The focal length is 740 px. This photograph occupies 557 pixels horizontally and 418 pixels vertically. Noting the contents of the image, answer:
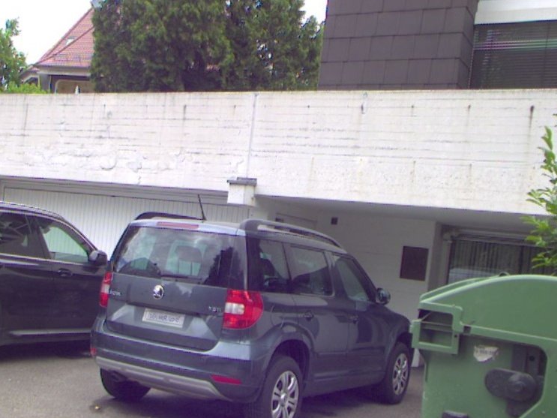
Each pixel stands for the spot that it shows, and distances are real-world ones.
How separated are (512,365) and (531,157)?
18.8 feet

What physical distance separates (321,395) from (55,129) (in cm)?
683

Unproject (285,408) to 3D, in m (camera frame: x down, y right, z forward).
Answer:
(1.53, 0.06, 5.81)

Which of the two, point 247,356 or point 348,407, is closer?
point 247,356

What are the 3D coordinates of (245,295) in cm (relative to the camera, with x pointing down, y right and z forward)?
(62, -25, 551)

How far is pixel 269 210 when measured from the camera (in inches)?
406

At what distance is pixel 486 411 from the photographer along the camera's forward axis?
124 inches

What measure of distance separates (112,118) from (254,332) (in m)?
6.44

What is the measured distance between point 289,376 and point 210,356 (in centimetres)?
80

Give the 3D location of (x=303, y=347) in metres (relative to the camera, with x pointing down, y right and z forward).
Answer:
(1.11, 0.20, 6.11)

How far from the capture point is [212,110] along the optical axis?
405 inches

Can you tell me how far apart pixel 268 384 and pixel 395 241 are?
20.2 feet

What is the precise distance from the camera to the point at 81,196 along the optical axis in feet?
39.1

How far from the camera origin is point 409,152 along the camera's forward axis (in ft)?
29.7

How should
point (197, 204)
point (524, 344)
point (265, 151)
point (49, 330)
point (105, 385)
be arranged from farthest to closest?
point (197, 204) > point (265, 151) > point (49, 330) > point (105, 385) > point (524, 344)

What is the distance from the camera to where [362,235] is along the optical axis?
38.1 ft

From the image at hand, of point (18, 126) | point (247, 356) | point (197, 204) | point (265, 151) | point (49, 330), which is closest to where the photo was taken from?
point (247, 356)

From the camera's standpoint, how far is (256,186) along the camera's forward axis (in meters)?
9.84

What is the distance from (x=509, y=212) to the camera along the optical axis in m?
8.50

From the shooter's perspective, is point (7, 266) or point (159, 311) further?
point (7, 266)

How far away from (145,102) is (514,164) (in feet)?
17.0

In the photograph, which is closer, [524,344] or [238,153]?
[524,344]

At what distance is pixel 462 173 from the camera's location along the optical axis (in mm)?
8776
